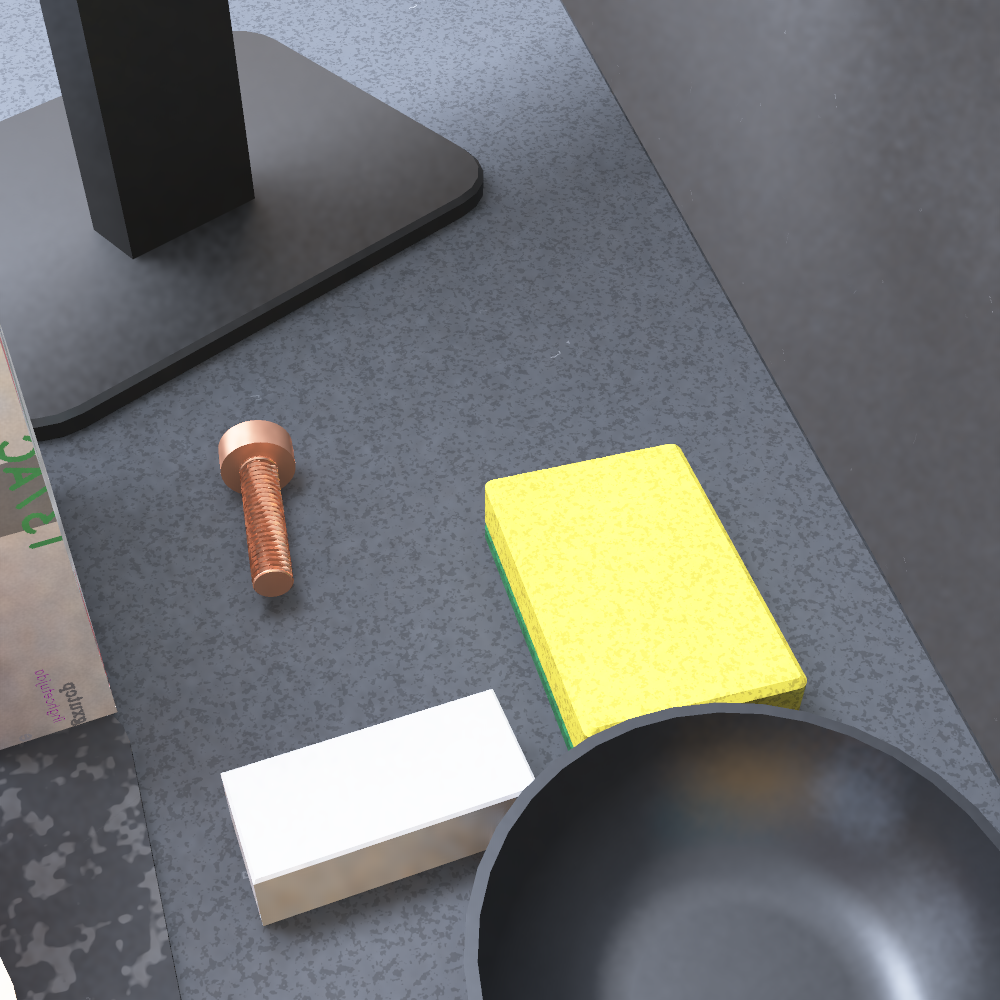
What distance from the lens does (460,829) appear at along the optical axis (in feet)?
1.131

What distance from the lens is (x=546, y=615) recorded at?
1.244 ft

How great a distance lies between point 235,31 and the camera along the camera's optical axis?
623 mm

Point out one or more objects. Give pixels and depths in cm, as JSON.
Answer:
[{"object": "bolt", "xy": [260, 484], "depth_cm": 42.2}, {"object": "box", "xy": [374, 804], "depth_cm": 34.1}]

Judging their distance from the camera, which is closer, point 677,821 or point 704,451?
point 677,821

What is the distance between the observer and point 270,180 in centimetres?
54.4

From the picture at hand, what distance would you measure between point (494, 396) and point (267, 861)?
0.194 meters

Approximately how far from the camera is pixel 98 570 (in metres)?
0.420

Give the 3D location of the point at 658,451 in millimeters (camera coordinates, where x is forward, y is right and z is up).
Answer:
(423, 47, 14)

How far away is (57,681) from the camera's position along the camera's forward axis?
36.3 centimetres

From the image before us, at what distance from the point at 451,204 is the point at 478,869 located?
293 millimetres

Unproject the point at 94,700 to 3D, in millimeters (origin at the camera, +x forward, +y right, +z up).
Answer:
(374, -107, -53)

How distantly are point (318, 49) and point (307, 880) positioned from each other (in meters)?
0.418

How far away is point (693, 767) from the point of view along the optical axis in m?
0.350

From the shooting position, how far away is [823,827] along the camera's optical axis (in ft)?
1.140

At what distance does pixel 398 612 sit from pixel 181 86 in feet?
0.670

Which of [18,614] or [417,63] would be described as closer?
[18,614]

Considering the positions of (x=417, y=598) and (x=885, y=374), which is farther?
(x=885, y=374)
